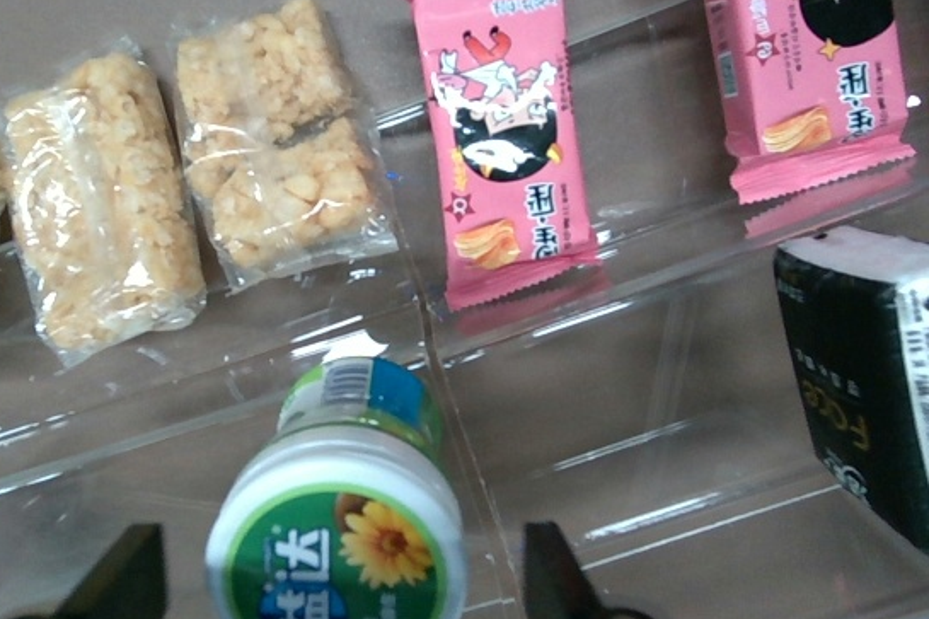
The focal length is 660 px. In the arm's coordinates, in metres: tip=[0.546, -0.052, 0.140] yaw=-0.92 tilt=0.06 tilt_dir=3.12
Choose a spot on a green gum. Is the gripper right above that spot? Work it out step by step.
Green gum: at (336, 555)
Going straight down, the gripper lands at: (349, 533)
Gap right in the picture ≈ 0.000 m
Gap up in the picture ≈ 0.009 m, after correcting for the viewing angle (in raw pixels, the point is below the landing spot)
Picture right, in the arm's axes = (cos(yaw), sin(yaw)) = (cos(-0.92), sin(-0.92)) = (0.606, -0.796)
Picture up, in the arm's axes = (-sin(yaw), cos(yaw)) = (0.796, 0.606)
Move = gap right × picture right + gap up × picture up = 0.000 × (0.606, -0.796) + 0.009 × (0.796, 0.606) = (0.007, 0.005) m
New position = tip + move = (0.546, -0.052) + (0.007, 0.005) = (0.553, -0.047) m
Distance to move = √(0.007² + 0.005²) = 0.009 m
Lined up (within 0.02 m)? 0.009 < 0.02, so yes
